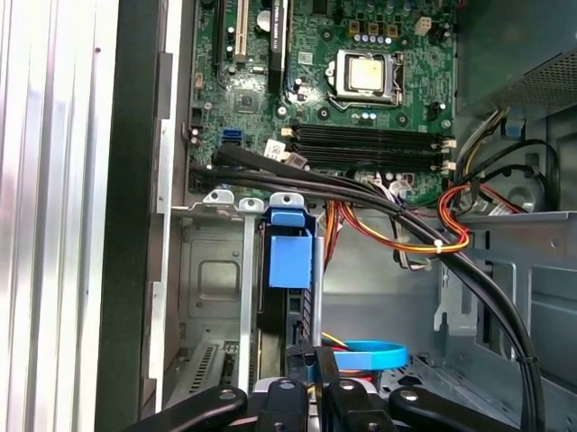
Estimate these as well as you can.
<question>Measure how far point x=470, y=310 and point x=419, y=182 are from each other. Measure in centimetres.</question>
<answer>Straight line: 12.1 centimetres.</answer>
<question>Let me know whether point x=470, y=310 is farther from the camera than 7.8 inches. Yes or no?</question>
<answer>Yes</answer>
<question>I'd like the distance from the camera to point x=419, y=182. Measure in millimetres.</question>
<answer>I'd say 335 millimetres.</answer>
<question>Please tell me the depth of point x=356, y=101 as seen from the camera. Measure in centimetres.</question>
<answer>Approximately 33.0 centimetres.</answer>
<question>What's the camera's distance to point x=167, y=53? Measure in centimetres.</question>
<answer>Maybe 16.7 centimetres.</answer>
